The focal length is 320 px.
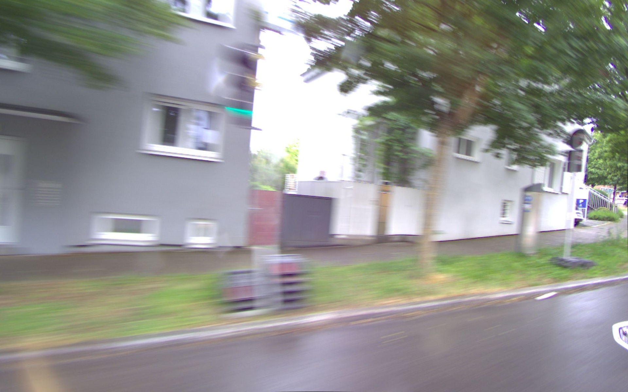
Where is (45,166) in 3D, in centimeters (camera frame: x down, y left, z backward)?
(-59, 528, -629)

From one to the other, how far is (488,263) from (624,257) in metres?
4.53

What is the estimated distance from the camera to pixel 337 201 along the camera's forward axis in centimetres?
848

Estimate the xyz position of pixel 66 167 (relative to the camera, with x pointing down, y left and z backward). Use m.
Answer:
(-0.58, 4.96, -6.39)

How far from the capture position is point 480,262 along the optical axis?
6499mm

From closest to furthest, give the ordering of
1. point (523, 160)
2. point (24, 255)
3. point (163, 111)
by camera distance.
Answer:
point (24, 255) → point (523, 160) → point (163, 111)

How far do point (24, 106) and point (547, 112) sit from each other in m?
9.53

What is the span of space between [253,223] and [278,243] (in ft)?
2.55

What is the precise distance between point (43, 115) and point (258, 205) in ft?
14.7

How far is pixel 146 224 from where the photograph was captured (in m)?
7.04

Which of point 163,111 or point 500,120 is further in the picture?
point 163,111

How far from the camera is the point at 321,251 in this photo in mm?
7705

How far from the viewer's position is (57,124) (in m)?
6.30

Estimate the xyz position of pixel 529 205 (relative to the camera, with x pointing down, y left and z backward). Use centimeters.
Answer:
(16, -538, -813)

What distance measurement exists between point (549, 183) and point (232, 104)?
14.4m

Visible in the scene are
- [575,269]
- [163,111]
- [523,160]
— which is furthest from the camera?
[163,111]

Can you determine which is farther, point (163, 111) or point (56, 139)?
point (163, 111)

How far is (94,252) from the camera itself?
6514 mm

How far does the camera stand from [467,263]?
647 centimetres

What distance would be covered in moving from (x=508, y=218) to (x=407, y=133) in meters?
5.18

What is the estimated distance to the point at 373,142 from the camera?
39.2 feet

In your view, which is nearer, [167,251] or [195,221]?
[167,251]

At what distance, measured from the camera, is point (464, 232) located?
34.2 feet
